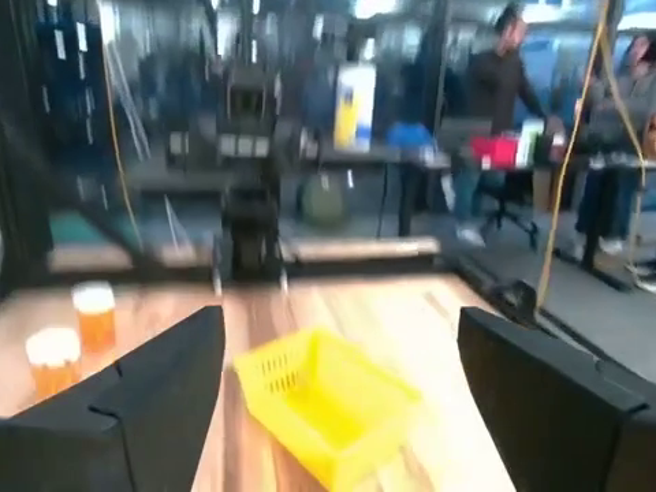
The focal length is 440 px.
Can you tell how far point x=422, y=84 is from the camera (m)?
3.573 metres
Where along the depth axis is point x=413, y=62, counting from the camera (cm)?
352.6 centimetres
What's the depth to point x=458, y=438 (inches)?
16.9 inches
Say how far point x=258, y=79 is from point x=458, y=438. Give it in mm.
443 millimetres
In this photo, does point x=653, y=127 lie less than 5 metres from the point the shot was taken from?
yes
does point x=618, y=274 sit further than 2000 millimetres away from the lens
yes
